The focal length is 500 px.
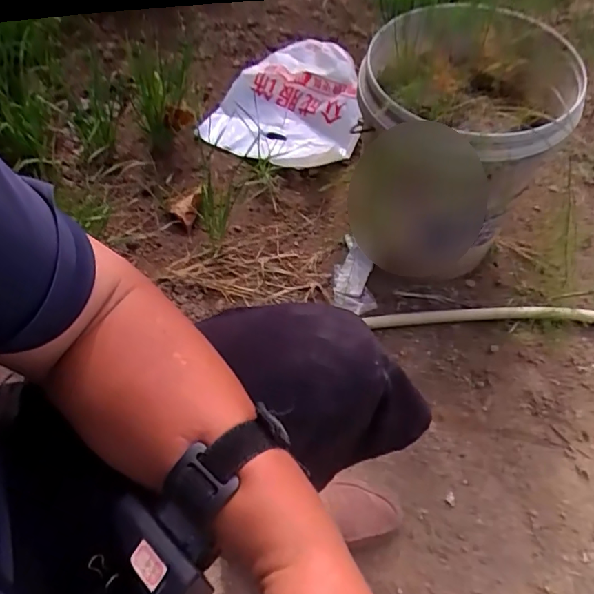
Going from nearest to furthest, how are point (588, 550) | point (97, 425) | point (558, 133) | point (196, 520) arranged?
point (196, 520), point (97, 425), point (558, 133), point (588, 550)

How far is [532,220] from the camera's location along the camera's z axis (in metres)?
0.993

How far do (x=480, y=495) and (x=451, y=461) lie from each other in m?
0.062

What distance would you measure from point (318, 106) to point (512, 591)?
40.89 inches

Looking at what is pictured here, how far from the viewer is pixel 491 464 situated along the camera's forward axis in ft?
2.523

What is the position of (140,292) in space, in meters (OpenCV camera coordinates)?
(-0.102, -0.003, 0.328)

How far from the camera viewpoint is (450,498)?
2.462 feet

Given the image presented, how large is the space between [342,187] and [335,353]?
31.10 inches

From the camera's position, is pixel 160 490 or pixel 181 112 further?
pixel 181 112

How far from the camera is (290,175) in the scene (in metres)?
1.116

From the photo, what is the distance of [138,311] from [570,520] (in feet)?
2.349

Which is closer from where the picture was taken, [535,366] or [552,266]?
[535,366]

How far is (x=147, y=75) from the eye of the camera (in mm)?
1094

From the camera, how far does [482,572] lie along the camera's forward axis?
70.3 cm

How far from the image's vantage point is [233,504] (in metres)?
0.265

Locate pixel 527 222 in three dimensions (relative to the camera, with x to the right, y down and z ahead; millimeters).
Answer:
(456, -148, 993)

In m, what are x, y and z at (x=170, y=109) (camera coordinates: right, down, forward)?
(-0.267, -0.395, 1.062)

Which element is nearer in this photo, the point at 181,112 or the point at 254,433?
the point at 254,433

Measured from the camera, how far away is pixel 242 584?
686 millimetres

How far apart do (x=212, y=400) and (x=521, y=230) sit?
881 millimetres

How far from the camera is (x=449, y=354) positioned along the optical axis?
34.07 inches

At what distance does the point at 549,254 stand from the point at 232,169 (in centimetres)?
66.7

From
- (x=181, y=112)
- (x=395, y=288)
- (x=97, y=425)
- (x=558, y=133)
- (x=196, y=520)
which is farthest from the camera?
(x=181, y=112)
